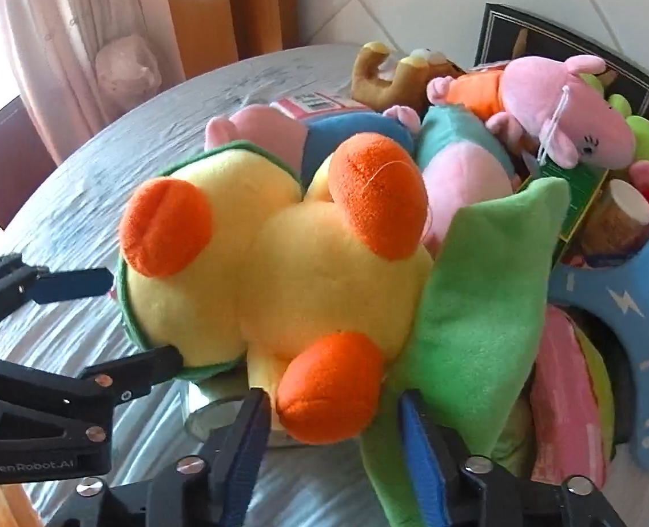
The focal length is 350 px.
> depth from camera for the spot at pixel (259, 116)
Roughly 24.6 cm from the viewpoint.
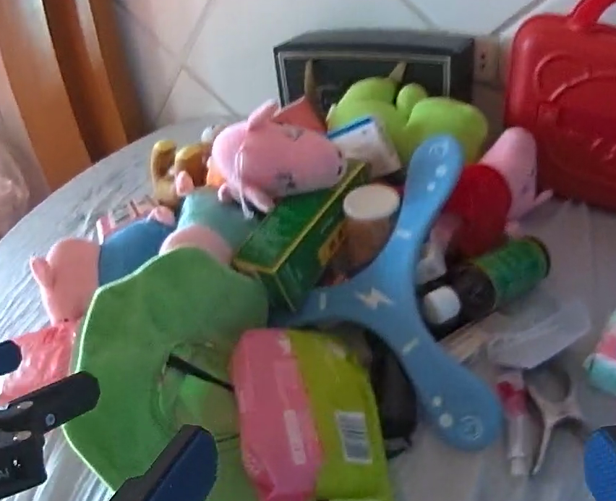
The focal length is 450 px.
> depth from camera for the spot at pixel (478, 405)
Roughly 28.7 cm from the viewpoint.
